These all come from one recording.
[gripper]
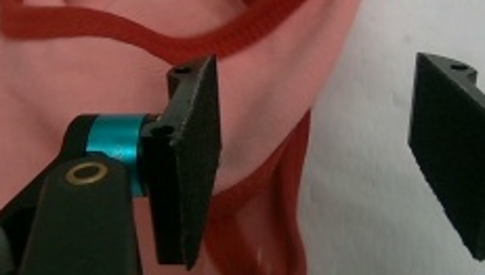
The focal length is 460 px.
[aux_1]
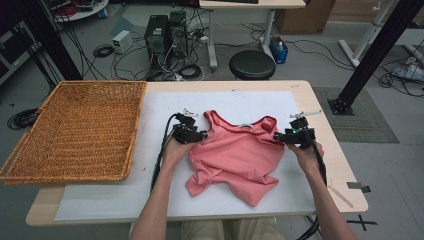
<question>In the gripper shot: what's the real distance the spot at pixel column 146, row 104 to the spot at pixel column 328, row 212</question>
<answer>Roughly 60 millimeters</answer>
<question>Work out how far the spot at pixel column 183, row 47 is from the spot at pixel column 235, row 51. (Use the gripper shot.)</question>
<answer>Roughly 17 millimeters</answer>
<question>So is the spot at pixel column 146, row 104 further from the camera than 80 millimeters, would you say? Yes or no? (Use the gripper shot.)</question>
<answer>Yes</answer>
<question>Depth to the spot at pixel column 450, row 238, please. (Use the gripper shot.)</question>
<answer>Roughly 120 millimeters</answer>
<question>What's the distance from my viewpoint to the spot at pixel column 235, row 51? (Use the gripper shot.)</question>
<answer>Roughly 133 millimeters</answer>
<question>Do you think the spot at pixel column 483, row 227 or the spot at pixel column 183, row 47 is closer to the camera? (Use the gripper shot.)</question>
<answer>The spot at pixel column 483, row 227</answer>
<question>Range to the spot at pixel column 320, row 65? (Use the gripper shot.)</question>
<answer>Roughly 127 millimeters</answer>
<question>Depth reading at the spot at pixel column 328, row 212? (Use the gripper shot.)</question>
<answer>Roughly 127 millimeters</answer>
